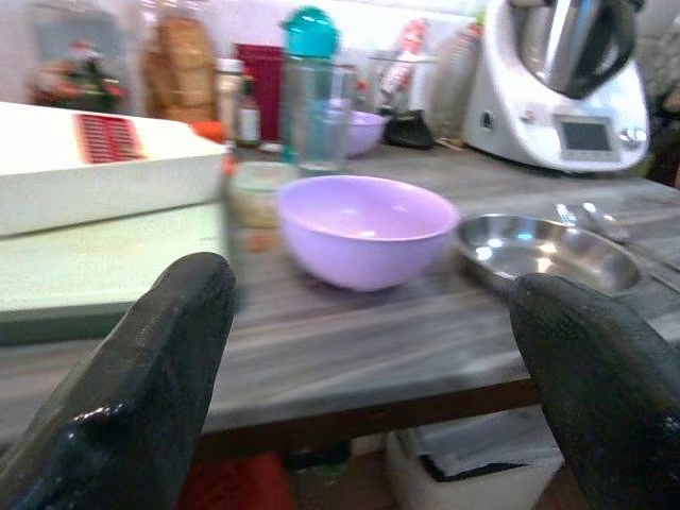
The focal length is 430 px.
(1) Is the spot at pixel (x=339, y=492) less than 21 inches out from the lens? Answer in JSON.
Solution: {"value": false}
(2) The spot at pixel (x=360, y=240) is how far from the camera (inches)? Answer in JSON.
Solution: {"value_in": 11.3}
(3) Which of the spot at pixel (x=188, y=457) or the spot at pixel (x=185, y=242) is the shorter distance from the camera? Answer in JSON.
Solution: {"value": "spot at pixel (x=188, y=457)"}
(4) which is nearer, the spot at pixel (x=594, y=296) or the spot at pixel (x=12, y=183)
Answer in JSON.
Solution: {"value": "spot at pixel (x=594, y=296)"}
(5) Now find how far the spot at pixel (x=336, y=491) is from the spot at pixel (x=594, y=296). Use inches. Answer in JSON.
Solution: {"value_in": 39.4}
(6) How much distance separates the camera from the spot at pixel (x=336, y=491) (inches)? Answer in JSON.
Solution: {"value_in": 37.1}
